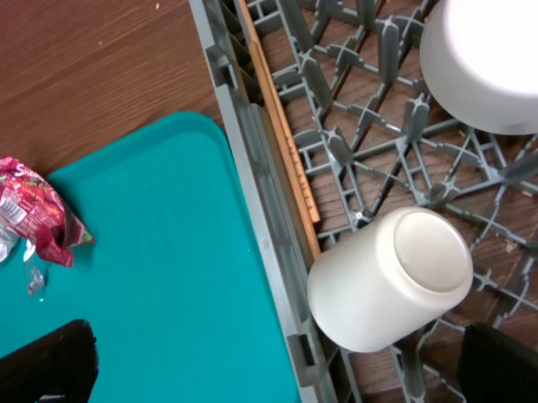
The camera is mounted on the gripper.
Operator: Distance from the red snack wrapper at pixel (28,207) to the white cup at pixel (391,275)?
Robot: Estimated: 35.8cm.
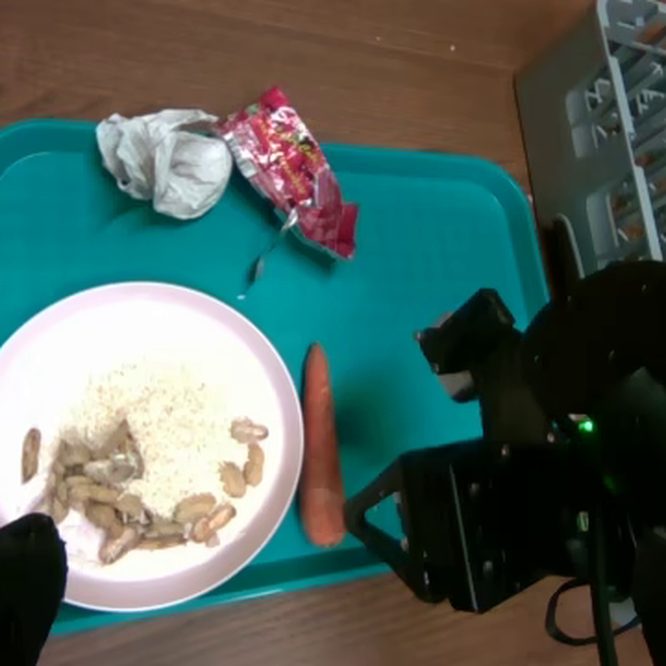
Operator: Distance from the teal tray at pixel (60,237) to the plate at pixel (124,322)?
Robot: Estimated: 7.1cm.
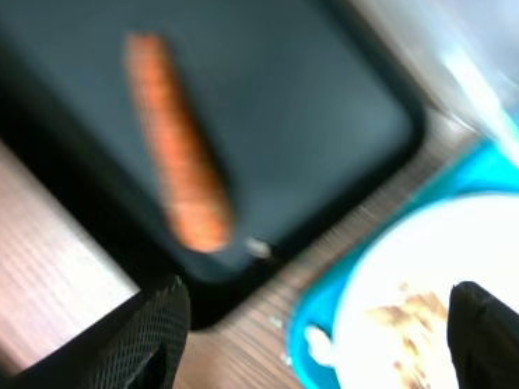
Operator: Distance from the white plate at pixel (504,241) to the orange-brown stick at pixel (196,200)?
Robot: Estimated: 19.0cm.
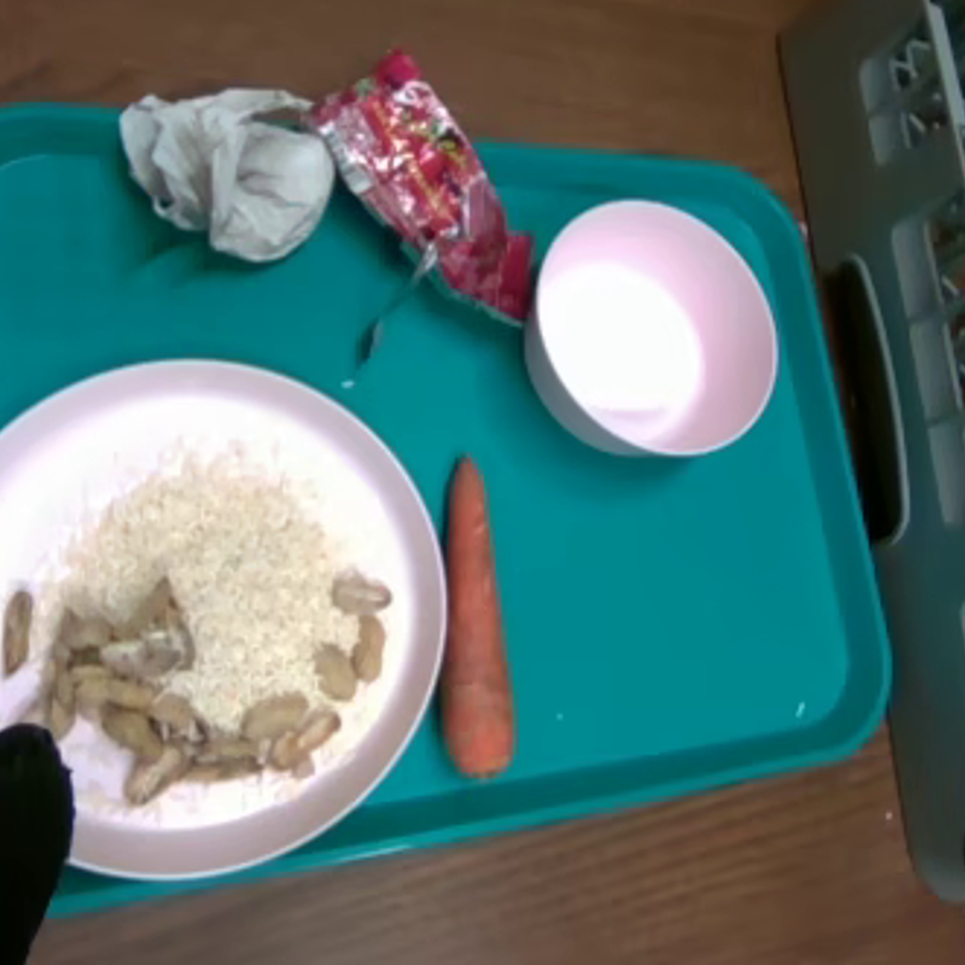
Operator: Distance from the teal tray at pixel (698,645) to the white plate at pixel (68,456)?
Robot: Estimated: 28.0cm.
